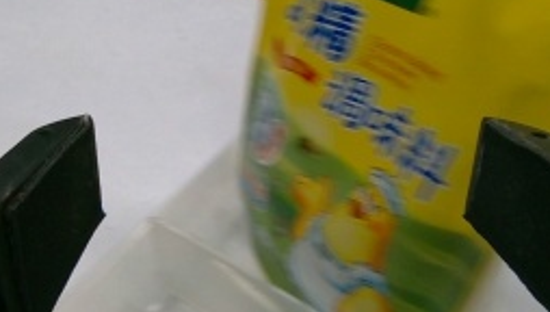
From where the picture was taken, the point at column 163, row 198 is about 30.3 centimeters away.
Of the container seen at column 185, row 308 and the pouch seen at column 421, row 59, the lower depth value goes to the pouch.
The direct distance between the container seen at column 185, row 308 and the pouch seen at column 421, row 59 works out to 17.2 centimeters.
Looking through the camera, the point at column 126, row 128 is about 35.4 centimeters away.
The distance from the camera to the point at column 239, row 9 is 50.9 centimeters.
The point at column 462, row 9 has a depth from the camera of 13.9 centimeters.
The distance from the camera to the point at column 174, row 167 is 32.5 centimeters.
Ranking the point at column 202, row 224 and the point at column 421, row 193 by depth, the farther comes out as the point at column 202, row 224.
